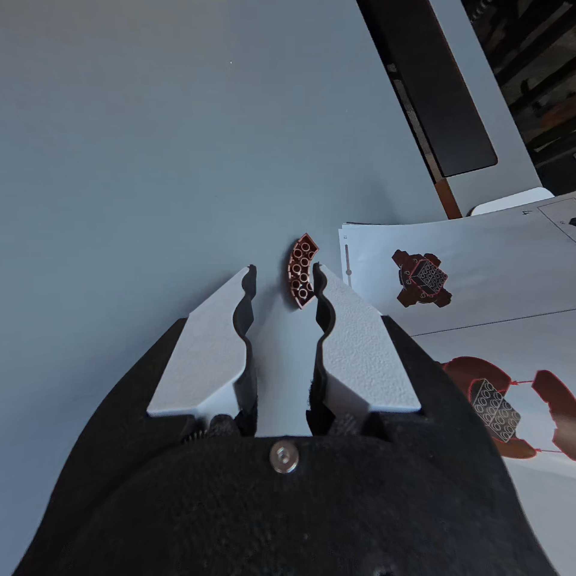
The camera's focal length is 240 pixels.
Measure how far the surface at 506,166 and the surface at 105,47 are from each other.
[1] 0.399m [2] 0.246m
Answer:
[1] 0.399m
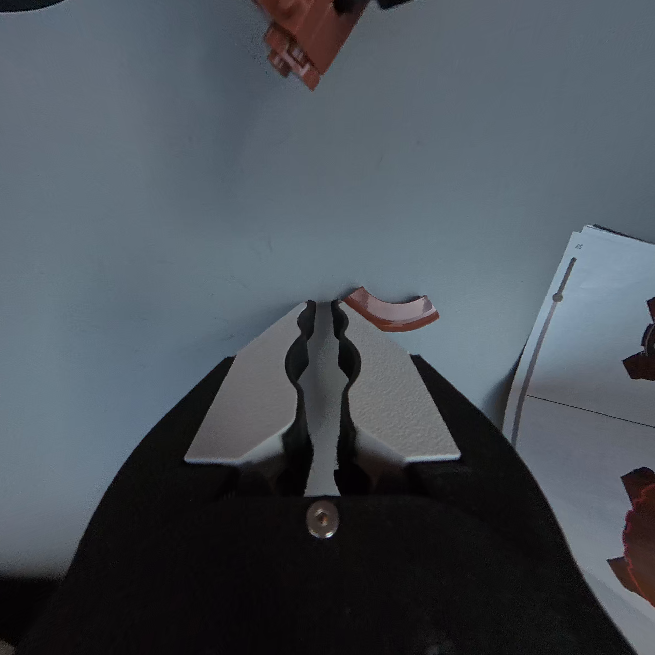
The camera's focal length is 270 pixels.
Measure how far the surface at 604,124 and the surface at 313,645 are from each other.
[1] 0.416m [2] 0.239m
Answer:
[2] 0.239m
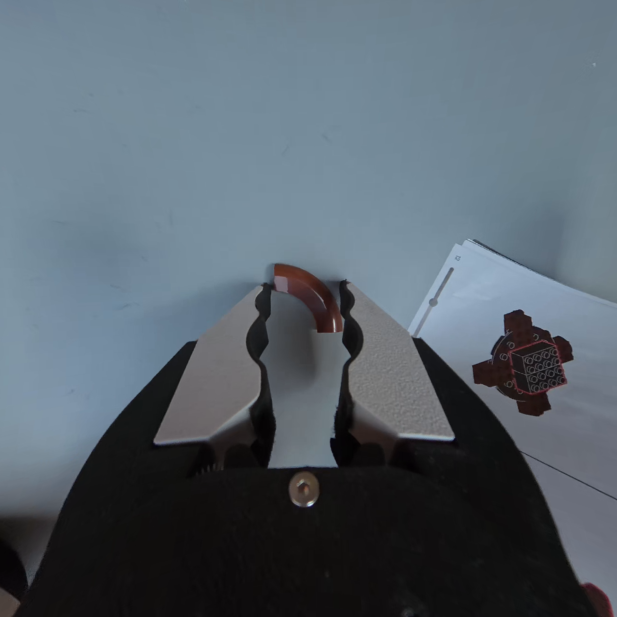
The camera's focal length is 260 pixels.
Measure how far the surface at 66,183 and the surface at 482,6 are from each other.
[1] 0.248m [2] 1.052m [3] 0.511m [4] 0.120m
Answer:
[1] 0.248m
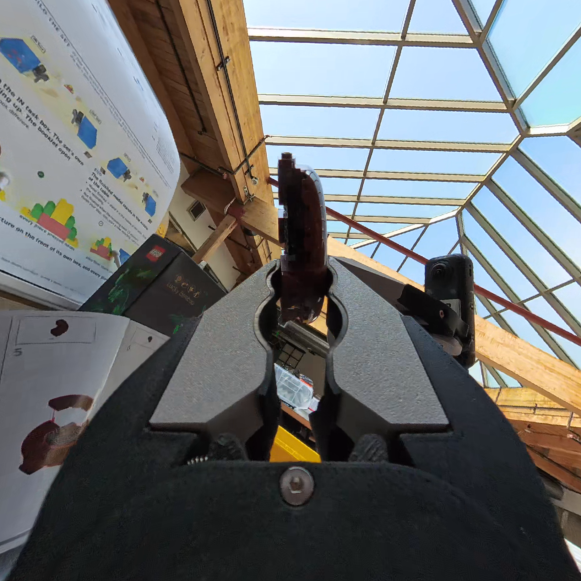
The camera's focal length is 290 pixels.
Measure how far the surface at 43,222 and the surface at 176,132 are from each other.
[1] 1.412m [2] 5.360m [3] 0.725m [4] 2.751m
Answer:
[2] 5.360m
